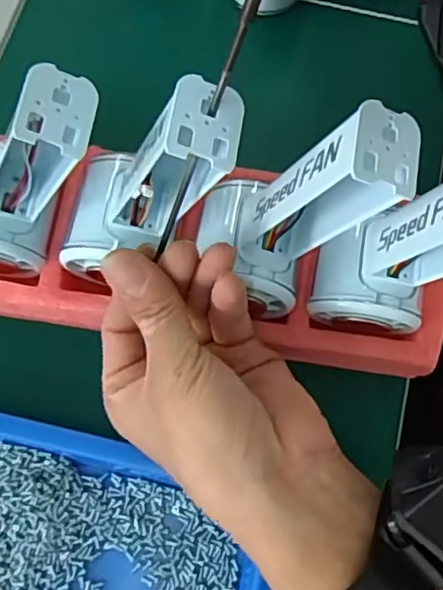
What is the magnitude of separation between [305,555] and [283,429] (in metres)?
0.048

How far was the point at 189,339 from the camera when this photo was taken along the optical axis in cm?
24.9

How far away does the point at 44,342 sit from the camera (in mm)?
384

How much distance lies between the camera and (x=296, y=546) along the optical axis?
0.772 feet

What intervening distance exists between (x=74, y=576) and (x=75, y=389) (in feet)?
0.334

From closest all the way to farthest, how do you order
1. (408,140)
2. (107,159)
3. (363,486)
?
(408,140) < (363,486) < (107,159)

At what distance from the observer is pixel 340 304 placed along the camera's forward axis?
288 millimetres

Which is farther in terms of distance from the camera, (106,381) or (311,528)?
(106,381)

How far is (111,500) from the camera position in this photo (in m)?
0.320

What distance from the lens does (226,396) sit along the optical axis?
242 mm

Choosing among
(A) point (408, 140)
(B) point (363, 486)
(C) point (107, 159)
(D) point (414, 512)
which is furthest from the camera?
(C) point (107, 159)

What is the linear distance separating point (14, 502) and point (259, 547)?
0.141 meters

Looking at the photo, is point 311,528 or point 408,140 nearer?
point 408,140

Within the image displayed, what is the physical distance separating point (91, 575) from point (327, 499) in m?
0.140

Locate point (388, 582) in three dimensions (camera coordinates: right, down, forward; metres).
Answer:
(0.066, 0.114, 0.241)

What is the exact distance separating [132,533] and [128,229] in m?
0.155

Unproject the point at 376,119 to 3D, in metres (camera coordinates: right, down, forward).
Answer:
(0.054, -0.061, 0.205)

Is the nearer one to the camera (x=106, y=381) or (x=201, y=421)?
(x=201, y=421)

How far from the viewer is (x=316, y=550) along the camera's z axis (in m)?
0.237

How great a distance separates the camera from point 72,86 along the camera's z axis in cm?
22.3

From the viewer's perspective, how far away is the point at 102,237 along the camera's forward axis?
0.954ft

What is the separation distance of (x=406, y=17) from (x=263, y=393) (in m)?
0.291

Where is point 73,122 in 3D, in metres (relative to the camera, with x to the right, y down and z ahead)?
(-0.054, -0.064, 0.221)
